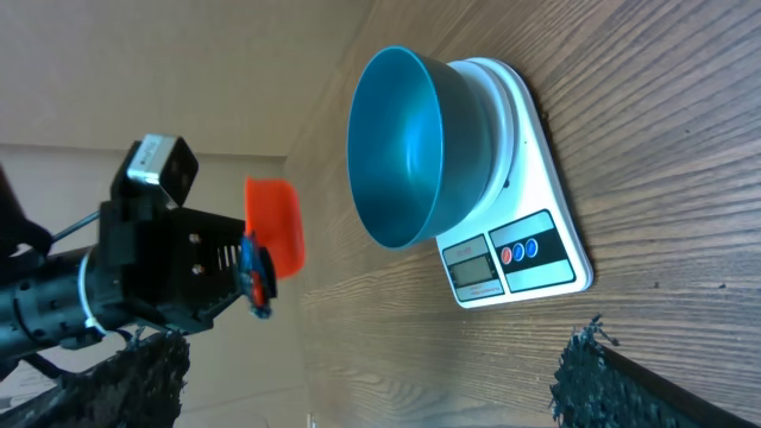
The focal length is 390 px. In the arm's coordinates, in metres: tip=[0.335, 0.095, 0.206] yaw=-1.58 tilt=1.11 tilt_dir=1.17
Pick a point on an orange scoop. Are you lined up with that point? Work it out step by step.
Orange scoop: pixel (274, 214)
Spot straight below the gripper: (754, 266)
Offset right in the image ≈ -0.137 m
Offset up in the image ≈ 0.024 m
Image right, in the arm's axes = (cos(yaw), sin(yaw)) = (cos(-1.58), sin(-1.58)) = (-0.009, -1.000)
Image up, in the arm's axes = (-sin(yaw), cos(yaw)) = (1.000, -0.009)
Move = offset right · image right + offset up · image up = -0.137 · (-0.009, -1.000) + 0.024 · (1.000, -0.009) = (0.025, 0.137) m
New position = tip + move = (0.335, 0.095) + (0.025, 0.137) = (0.360, 0.232) m
Distance to move = √(0.025² + 0.137²) = 0.139 m
Lined up (within 0.02 m)? 0.139 ≥ 0.02, so no
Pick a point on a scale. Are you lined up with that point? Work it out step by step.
Scale: pixel (514, 256)
Spot straight below the gripper: (754, 266)
Offset right in the image ≈ -0.143 m
Offset up in the image ≈ -0.017 m (as if seen from straight overhead; perspective puts the point's pixel above the landing spot)
Image right, in the arm's axes = (cos(yaw), sin(yaw)) = (cos(-1.58), sin(-1.58)) = (-0.009, -1.000)
Image up, in the arm's axes = (-sin(yaw), cos(yaw)) = (1.000, -0.009)
Move = offset right · image right + offset up · image up = -0.143 · (-0.009, -1.000) + (-0.017) · (1.000, -0.009) = (-0.016, 0.143) m
New position = tip + move = (0.335, 0.095) + (-0.016, 0.143) = (0.319, 0.238) m
Distance to move = √((-0.016)² + 0.143²) = 0.144 m
Lined up (within 0.02 m)? 0.144 ≥ 0.02, so no
